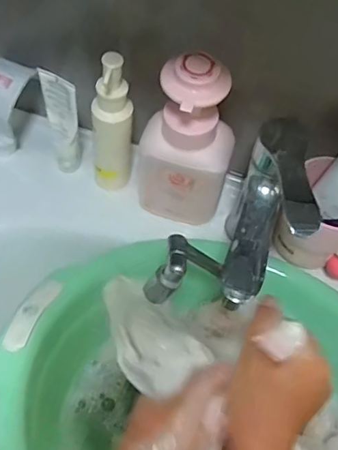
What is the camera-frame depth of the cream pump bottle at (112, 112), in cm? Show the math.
Opposite edges: (111, 50), (111, 190)
Physical span parallel to the image plane: about 14.4 cm
Span in pixels = 190 - 50 = 140 px
Focal length: about 510 px
Depth = focal length * physical span / span in pixels = 510 * 14.4 / 140 = 52.5 cm
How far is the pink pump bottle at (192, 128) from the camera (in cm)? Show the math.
Opposite edges: (209, 54), (163, 217)
Physical span parallel to the image plane: about 16.9 cm
Span in pixels = sqrt((209 - 163)^2 + (217 - 54)^2) = 169 px
Depth = focal length * physical span / span in pixels = 510 * 16.9 / 169 = 51.0 cm
